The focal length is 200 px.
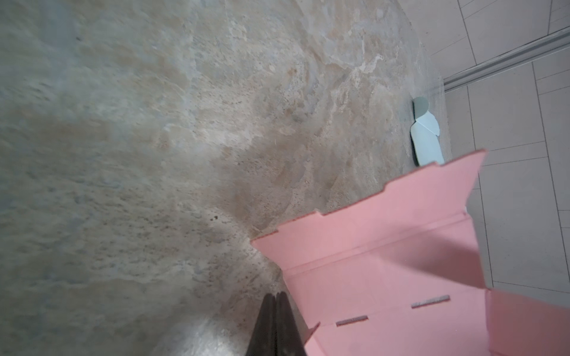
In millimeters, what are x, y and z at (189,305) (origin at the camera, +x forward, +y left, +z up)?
(99, 43, -54)

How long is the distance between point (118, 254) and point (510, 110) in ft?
2.863

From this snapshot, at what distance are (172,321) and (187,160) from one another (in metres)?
0.073

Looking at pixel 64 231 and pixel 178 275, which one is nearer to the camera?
pixel 64 231

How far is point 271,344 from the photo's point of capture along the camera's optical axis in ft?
0.210

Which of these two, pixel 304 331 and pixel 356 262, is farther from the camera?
pixel 304 331

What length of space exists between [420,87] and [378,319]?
482 mm

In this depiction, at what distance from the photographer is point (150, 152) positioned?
95mm

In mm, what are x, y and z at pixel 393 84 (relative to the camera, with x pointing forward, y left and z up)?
(320, -189, 157)

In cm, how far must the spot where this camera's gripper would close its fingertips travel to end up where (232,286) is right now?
3.1

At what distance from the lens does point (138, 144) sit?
0.302ft

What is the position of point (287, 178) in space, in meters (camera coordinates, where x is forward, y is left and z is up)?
(0.150, -0.009, 0.007)

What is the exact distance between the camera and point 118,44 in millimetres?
91

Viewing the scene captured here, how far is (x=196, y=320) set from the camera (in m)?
0.100

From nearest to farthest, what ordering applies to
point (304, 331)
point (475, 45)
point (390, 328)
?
point (390, 328) → point (304, 331) → point (475, 45)

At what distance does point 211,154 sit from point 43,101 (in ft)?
0.214

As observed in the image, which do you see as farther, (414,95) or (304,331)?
(414,95)

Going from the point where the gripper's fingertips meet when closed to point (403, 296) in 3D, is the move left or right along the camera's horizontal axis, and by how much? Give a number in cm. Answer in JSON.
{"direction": "right", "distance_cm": 7.1}

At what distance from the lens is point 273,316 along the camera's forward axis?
7.6cm

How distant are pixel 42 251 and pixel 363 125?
0.270 meters

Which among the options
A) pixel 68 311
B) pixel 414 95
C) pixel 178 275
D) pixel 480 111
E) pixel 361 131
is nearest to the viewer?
pixel 68 311

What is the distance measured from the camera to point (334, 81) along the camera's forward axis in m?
0.206

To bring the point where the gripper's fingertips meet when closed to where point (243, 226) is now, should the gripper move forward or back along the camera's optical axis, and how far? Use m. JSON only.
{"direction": "forward", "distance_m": 0.028}

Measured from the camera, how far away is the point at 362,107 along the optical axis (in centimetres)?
24.1

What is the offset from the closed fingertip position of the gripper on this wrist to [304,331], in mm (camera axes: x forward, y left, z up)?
(47, -21, -44)

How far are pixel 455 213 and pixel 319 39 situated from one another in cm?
18.6

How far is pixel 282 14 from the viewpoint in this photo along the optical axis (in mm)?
165
